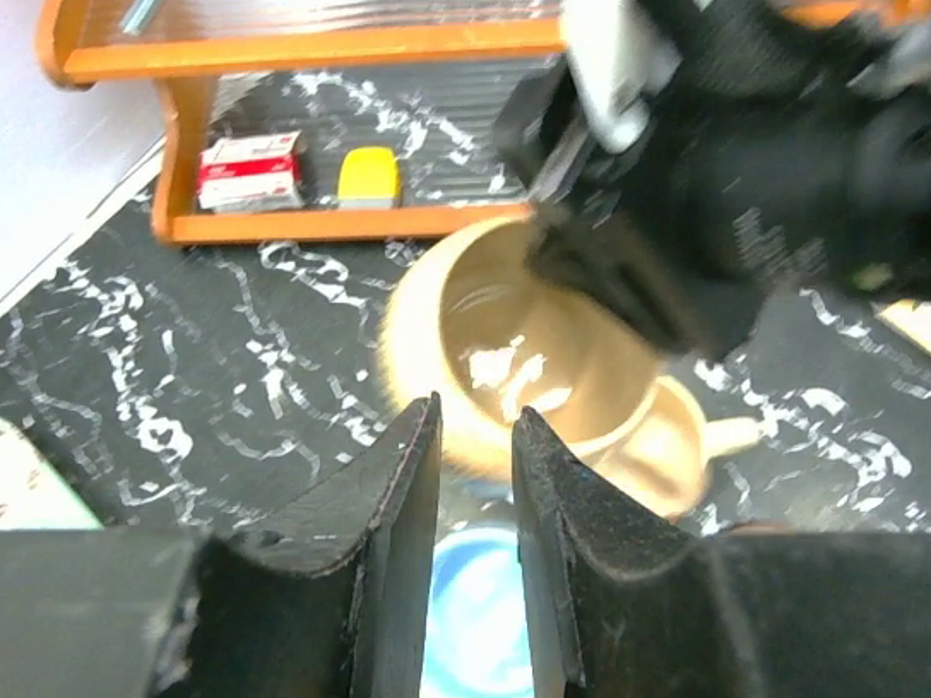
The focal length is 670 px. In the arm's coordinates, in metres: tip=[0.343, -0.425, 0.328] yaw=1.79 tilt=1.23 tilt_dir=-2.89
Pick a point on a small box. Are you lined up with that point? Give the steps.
Small box: at (249, 173)
Where the gripper would land, going straight down: (493, 464)
Error right in the picture ≈ -0.198 m
Error up in the picture ≈ 0.249 m
Picture right, in the arm's axes = (cos(yaw), sin(yaw)) = (cos(1.79), sin(1.79)) = (-0.217, 0.976)
Picture up, in the arm's axes = (-sin(yaw), cos(yaw)) = (-0.976, -0.217)
Move = error right · picture right + error up · picture up = -0.198 · (-0.217, 0.976) + 0.249 · (-0.976, -0.217) = (-0.200, -0.247) m
New position = tip + move = (0.343, -0.425) + (-0.200, -0.247) = (0.143, -0.672) m
Distance to move = √((-0.200)² + (-0.247)²) = 0.318 m
Lined up (within 0.02 m)? 0.318 ≥ 0.02, so no
